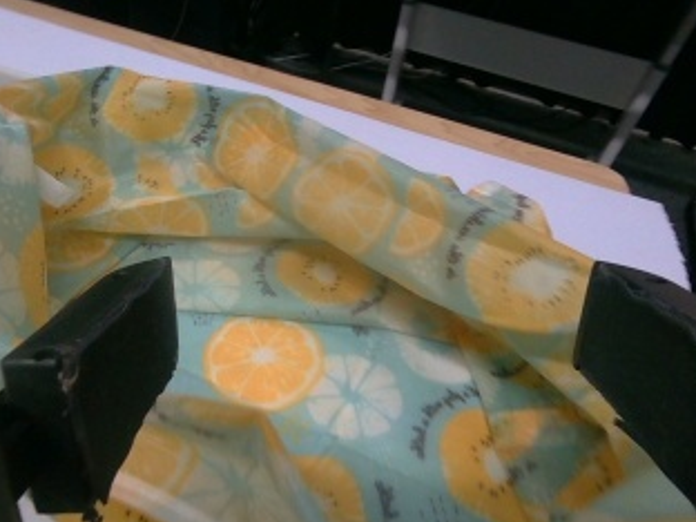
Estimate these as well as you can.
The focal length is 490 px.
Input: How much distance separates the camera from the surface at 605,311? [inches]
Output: 3.4 in
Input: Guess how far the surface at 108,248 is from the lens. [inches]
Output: 9.3 in
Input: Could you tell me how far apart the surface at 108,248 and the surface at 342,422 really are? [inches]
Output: 5.6 in
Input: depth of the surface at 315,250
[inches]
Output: 10.1 in
